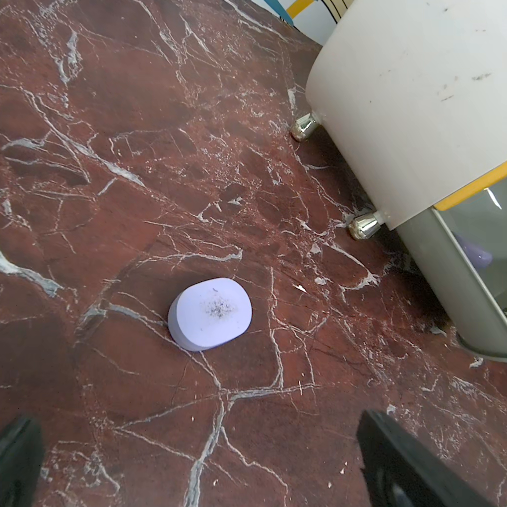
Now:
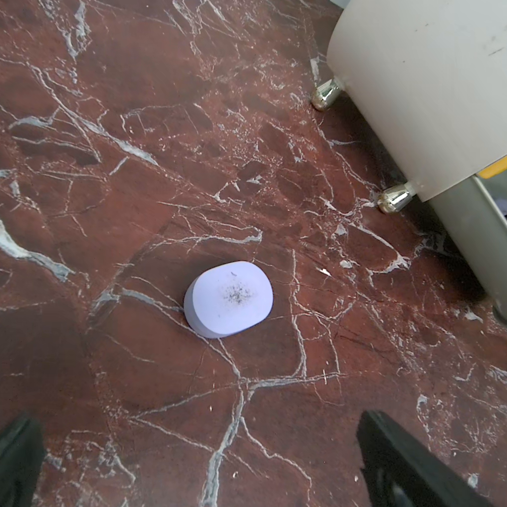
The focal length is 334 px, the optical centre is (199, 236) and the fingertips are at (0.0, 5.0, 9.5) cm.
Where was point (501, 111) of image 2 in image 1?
[452, 148]
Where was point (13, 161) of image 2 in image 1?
[5, 181]
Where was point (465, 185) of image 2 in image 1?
[425, 216]
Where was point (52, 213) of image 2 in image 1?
[43, 231]
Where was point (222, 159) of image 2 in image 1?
[205, 182]
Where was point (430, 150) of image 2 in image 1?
[394, 182]
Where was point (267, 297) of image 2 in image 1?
[247, 312]
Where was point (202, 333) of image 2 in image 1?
[185, 346]
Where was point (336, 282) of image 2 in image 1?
[311, 297]
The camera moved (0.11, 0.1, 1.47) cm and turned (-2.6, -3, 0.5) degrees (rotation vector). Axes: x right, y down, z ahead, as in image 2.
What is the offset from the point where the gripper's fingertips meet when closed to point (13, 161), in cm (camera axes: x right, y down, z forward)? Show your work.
Match in image 1: (5, 181)
Lens distortion: small
With the camera's turn undone = (5, 181) rotated by (2.6, 3, -0.5) degrees = (26, 169)
Disparity in x = 26 - 13 = 13 px
Pixels from centre = 26 - 199 = -173 px
Depth = (focal length * move right - pixels from centre * move ahead) / disparity = (334 * 0.11 - (-173) * 1.47) / 13 = (36.74 - (-254.31)) / 13 = 291.05 / 13 = 22.4 cm
Right of the camera: about -12.5 cm
Down from the camera: about -4.7 cm
Offset = (right, down, depth) - fingertips = (-12.5, -4.7, 22.4) - (0.0, 5.0, 9.5) = (-12.5, -9.7, 12.9) cm
Between the fingers? no
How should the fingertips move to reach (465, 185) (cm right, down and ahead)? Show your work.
Match in image 1: (425, 216)
Lens distortion: small
With the camera's turn undone = (425, 216) rotated by (2.6, 3, -0.5) degrees = (452, 198)
Disparity in x = 452 - 465 = -13 px
Pixels from centre = 452 - 199 = 253 px
Depth = (focal length * move right - pixels from centre * move ahead) / disparity = (334 * 0.11 - 253 * 1.47) / (-13) = (36.74 - 371.91) / (-13) = -335.17 / (-13) = 25.8 cm
Right of the camera: about 20.6 cm
Down from the camera: about -3.7 cm
Offset = (right, down, depth) - fingertips = (20.6, -3.7, 25.8) - (0.0, 5.0, 9.5) = (20.6, -8.7, 16.3) cm
Between the fingers? no
